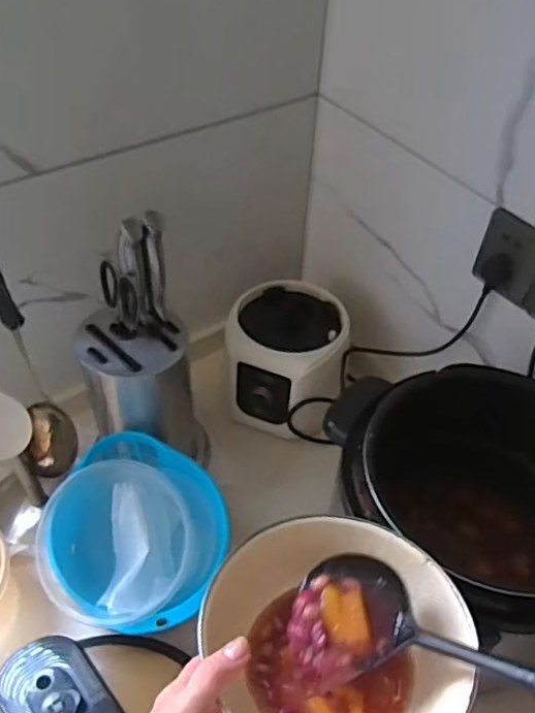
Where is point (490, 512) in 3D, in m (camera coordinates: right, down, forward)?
(0.267, 0.190, 0.692)

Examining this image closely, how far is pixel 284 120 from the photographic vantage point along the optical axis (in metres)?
0.904

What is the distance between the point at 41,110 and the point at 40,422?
0.336 meters

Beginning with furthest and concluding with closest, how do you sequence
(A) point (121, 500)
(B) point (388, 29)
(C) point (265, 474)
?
1. (C) point (265, 474)
2. (B) point (388, 29)
3. (A) point (121, 500)

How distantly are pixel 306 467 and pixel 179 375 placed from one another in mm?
245

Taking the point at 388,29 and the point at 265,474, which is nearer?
the point at 388,29

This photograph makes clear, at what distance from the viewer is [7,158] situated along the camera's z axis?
26.90 inches

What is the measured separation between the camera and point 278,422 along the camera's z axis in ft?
2.915

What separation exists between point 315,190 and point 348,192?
0.217 ft

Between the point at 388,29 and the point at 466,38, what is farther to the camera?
the point at 388,29

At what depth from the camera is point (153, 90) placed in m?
0.761

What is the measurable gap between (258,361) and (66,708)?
478mm

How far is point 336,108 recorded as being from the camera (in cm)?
90.3

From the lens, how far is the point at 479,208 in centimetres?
74.2

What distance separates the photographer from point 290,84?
87.4cm

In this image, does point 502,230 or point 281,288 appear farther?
point 281,288

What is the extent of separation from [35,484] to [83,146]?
0.406 metres

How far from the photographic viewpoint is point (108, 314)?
74.2cm

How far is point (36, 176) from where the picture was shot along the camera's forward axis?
2.324 ft

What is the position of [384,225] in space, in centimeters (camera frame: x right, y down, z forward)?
(16.6, -17.3, 90.2)

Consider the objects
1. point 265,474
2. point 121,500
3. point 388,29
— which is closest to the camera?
point 121,500

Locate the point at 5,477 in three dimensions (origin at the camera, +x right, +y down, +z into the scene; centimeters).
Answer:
(-36.4, 17.4, 82.9)

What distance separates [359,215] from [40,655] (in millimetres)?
725
